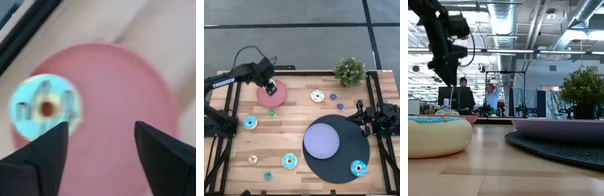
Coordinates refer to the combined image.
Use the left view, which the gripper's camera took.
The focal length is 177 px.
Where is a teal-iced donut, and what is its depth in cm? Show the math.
Location: (44, 106)
Endpoints: (9, 111), (80, 100)
Span in pixels = √((80 − 9)² + (111 − 100)²) = 72 px
Real span ≈ 8.1 cm
Depth = focal length × real span / span in pixels = 177 × 8.1 / 72 = 19.9 cm
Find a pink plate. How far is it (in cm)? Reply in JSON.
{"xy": [129, 98], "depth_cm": 22.7}
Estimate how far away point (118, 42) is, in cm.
23.8
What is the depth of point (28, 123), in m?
0.199
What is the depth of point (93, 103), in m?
0.232
